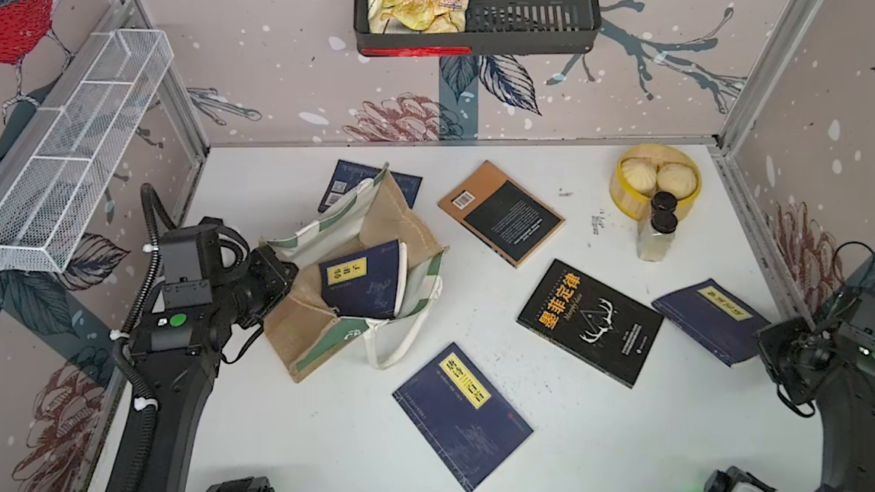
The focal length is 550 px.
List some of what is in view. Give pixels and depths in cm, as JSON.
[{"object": "black book with gold title", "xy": [616, 334], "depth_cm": 92.5}, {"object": "white wire mesh shelf", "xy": [81, 125], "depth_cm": 83.2}, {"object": "black wire basket shelf", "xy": [533, 12], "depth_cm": 95.8}, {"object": "yellow bowl with buns", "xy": [639, 172], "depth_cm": 109.5}, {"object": "brown and black book", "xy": [488, 201], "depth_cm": 111.5}]
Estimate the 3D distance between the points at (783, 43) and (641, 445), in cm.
77.3
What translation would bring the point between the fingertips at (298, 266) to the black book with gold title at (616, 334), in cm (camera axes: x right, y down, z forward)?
50.0, 13.0, 11.9
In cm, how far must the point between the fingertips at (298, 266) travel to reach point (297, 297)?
6.0
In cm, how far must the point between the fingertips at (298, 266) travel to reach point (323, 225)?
7.0
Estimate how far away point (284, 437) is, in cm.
89.1
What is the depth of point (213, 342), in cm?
55.8
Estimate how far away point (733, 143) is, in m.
1.241
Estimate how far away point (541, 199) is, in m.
1.124
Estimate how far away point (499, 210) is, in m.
1.095
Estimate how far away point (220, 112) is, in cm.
120.8
